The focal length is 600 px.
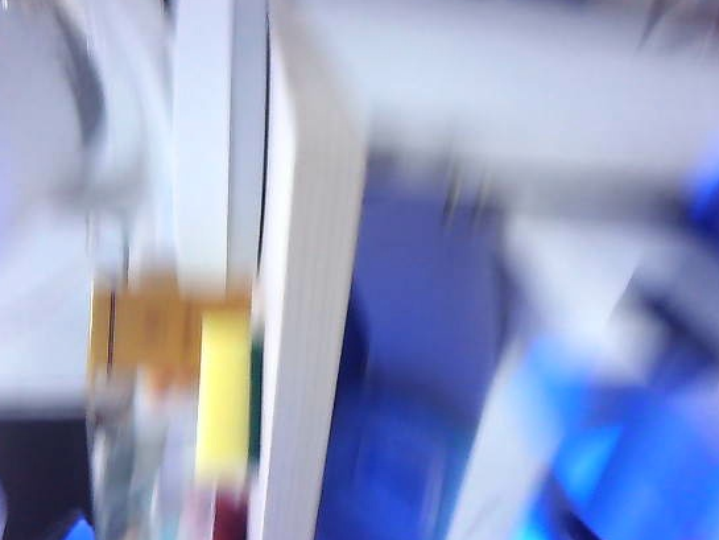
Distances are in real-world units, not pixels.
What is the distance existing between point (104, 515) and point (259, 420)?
65.6cm

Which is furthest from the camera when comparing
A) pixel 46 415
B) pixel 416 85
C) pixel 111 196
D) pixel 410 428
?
pixel 46 415

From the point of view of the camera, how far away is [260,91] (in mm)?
323

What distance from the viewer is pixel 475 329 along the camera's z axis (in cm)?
23.9

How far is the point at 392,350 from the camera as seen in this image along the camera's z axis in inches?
9.42

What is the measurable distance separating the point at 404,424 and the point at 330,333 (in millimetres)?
67

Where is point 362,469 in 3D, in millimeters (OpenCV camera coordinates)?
(1, 91, 272)

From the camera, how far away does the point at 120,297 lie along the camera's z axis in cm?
52.2

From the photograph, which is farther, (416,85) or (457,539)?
(457,539)

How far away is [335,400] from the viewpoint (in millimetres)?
247

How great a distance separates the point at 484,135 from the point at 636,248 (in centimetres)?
6.4

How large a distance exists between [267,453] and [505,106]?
172 mm

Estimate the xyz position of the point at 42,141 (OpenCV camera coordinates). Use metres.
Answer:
(-0.200, -0.081, 0.389)

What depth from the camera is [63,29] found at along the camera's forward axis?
39.0 cm

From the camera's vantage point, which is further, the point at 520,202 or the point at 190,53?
the point at 190,53

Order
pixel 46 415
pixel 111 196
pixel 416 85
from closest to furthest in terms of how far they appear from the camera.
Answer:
pixel 416 85
pixel 111 196
pixel 46 415

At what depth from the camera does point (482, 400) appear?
26.0 centimetres

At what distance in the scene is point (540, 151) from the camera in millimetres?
206

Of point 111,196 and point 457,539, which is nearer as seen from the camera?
point 457,539

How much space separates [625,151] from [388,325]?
0.107 metres

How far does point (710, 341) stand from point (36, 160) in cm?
38.6

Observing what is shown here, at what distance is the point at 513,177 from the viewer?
0.682 ft

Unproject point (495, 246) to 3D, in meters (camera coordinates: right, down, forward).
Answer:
(0.050, -0.009, 0.220)
